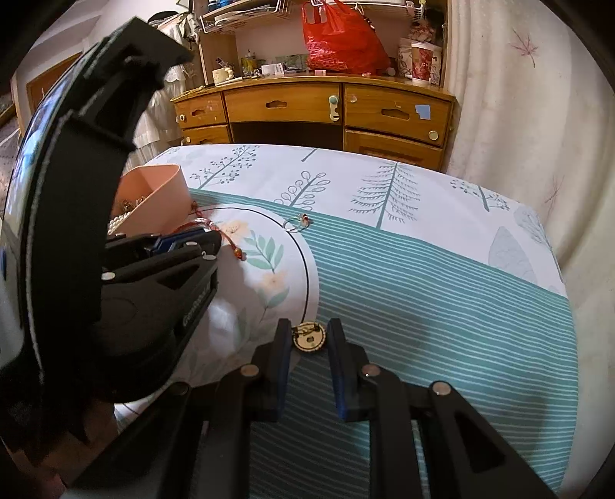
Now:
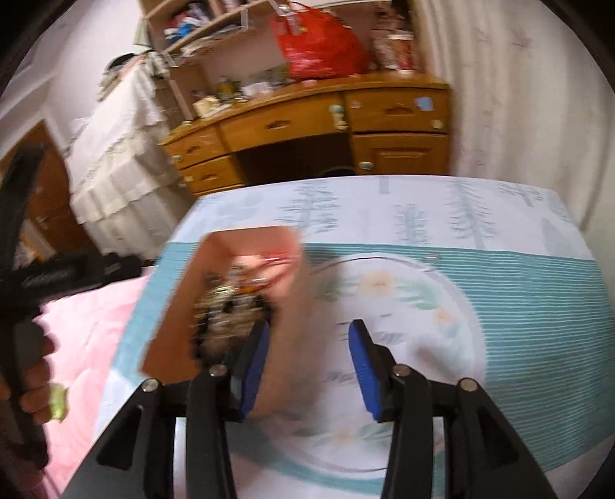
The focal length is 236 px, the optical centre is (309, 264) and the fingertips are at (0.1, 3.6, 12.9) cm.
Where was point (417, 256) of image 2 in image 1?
[286, 216]
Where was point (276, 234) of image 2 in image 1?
[168, 172]
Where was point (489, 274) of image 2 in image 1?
[364, 253]
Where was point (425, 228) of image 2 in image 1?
[317, 194]
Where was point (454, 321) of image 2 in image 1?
[284, 288]
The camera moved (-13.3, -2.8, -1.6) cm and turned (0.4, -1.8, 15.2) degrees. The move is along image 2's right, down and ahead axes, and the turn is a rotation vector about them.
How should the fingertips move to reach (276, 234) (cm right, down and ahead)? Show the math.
In image 1: (168, 172)
Lens distortion: too large to triangulate
Depth by eye ≈ 24.1 cm
Right of the camera = (x − centre x) × depth ÷ focal length = (276 − 309) × 24.1 ÷ 236 = -3.4 cm
Down from the camera = (y − centre y) × depth ÷ focal length = (234 − 264) × 24.1 ÷ 236 = -3.1 cm
Offset = (right, down, depth) − fingertips = (-3.4, -3.1, 24.1) − (0.1, 3.6, 12.9) = (-3.5, -6.7, 11.2) cm
Between the fingers? no
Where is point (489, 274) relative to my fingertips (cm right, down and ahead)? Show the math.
In image 1: (364, 253)
Lens distortion: too large to triangulate
Depth by eye ≈ 18.5 cm
Right of the camera ≈ 18.0 cm
Down from the camera ≈ 1.0 cm
Offset = (right, down, depth) − fingertips = (18.0, 1.0, 18.5) − (0.1, 3.6, 12.9) = (17.9, -2.6, 5.6) cm
Between the fingers? no
